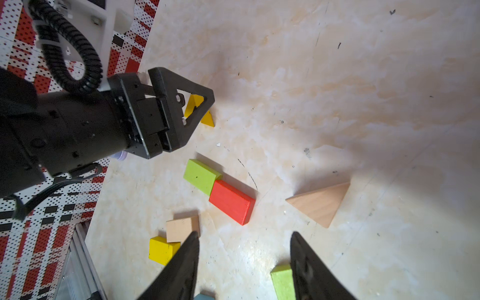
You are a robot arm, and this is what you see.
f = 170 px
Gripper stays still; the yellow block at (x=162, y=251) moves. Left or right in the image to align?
Right.
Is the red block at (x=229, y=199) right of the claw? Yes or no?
No.
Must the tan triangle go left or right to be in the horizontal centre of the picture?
Left.
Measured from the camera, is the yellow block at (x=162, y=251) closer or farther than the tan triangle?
Farther.
